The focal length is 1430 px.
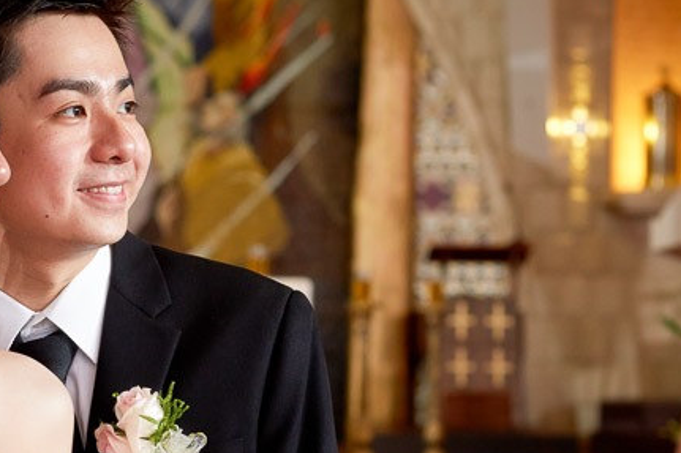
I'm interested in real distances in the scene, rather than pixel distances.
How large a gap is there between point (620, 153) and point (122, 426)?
1096 centimetres

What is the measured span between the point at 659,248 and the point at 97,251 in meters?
5.49

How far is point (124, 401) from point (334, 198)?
1035 cm

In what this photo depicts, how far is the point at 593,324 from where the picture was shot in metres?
12.2

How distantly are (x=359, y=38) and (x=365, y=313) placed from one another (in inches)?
198

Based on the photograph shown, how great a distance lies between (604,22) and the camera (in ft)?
41.2

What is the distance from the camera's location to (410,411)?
39.1 ft

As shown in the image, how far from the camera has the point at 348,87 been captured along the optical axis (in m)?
12.4

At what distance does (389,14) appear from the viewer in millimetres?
12497

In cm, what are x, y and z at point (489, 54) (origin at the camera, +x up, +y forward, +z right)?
(143, 1236, 123)

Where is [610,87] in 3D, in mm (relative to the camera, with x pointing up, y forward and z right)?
(1151, 12448, 2247)

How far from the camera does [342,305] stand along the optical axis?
12.2 metres

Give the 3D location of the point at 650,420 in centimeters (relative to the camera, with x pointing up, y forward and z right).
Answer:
(-153, 1141, 241)

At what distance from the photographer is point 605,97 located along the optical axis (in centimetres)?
1243

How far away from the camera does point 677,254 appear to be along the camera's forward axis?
7434 millimetres

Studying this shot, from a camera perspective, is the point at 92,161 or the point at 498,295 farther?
the point at 498,295

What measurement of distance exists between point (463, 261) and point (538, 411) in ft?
7.31

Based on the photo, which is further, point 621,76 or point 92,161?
point 621,76

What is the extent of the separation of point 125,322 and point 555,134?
34.1 ft

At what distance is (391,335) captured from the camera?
12.1 m
